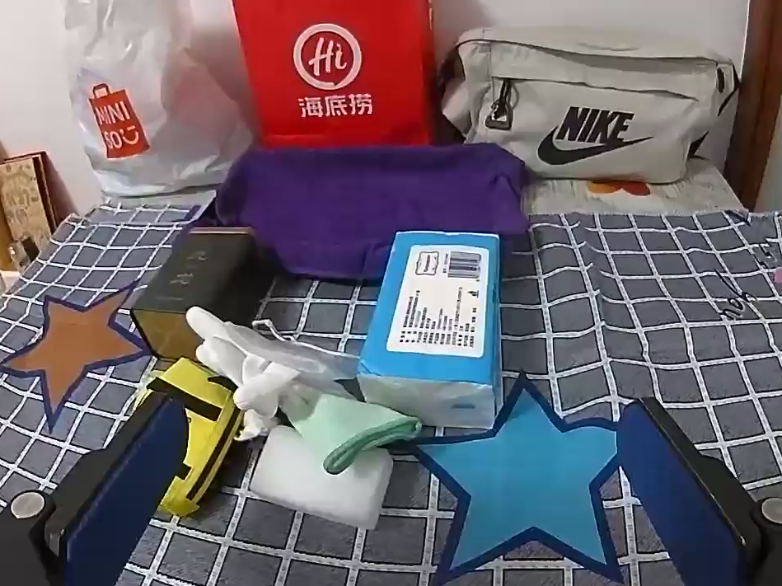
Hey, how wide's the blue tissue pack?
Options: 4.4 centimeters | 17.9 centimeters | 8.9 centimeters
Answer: 8.9 centimeters
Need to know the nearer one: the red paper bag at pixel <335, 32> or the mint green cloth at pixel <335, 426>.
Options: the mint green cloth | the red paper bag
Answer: the mint green cloth
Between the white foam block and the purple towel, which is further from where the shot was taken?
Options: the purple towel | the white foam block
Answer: the purple towel
